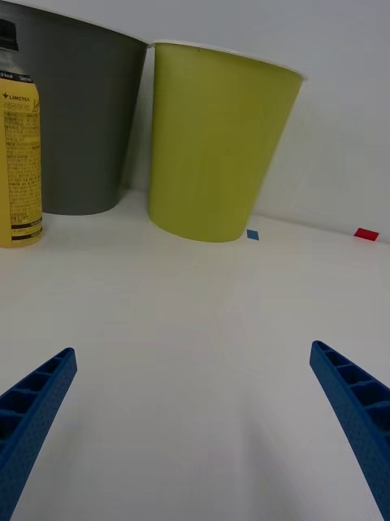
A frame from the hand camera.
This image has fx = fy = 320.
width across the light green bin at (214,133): 6.3 inches
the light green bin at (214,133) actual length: 8.9 inches
